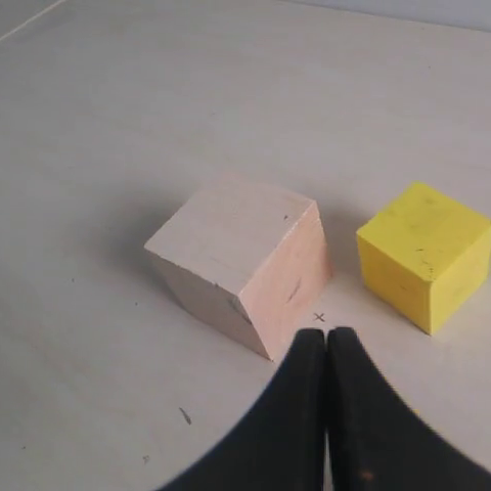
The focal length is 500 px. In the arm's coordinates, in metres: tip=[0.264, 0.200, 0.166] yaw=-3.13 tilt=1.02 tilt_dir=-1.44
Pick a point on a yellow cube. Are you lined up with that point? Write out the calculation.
Yellow cube: pixel (426, 251)
Where the gripper would land, going straight down: below the picture
Gap right in the picture ≈ 0.039 m
Gap up in the picture ≈ 0.126 m
Picture right, in the arm's axes = (cos(yaw), sin(yaw)) = (cos(-3.13), sin(-3.13)) = (-1.000, -0.012)
Picture up, in the arm's axes = (-sin(yaw), cos(yaw)) = (0.012, -1.000)
Move = gap right * picture right + gap up * picture up = 0.039 * (-1.000, -0.012) + 0.126 * (0.012, -1.000) = (-0.037, -0.126) m
Target = tip + move = (0.264, 0.200) + (-0.037, -0.126) = (0.227, 0.074) m
Length of the move = sqrt((-0.037)^2 + (-0.126)^2) = 0.131 m
Lined up (within 0.02 m)? 0.131 >= 0.02, so no
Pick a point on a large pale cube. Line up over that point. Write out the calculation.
Large pale cube: pixel (240, 261)
Where the gripper would land, going straight down: below the picture
Gap right in the picture ≈ -0.068 m
Gap up in the picture ≈ 0.116 m
Picture right, in the arm's axes = (cos(yaw), sin(yaw)) = (cos(-3.13), sin(-3.13)) = (-1.000, -0.012)
Picture up, in the arm's axes = (-sin(yaw), cos(yaw)) = (0.012, -1.000)
Move = gap right * picture right + gap up * picture up = -0.068 * (-1.000, -0.012) + 0.116 * (0.012, -1.000) = (0.069, -0.115) m
Target = tip + move = (0.264, 0.200) + (0.069, -0.115) = (0.333, 0.085) m
Length of the move = sqrt(0.069^2 + (-0.115)^2) = 0.134 m
Already lined up (within 0.02 m)? 0.134 >= 0.02, so no
